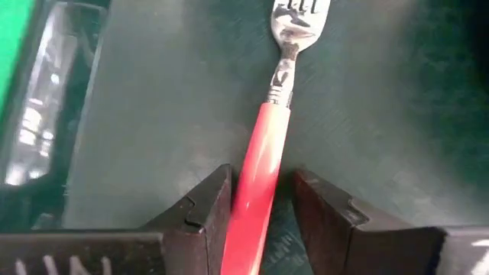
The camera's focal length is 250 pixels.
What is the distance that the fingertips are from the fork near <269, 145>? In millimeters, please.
18

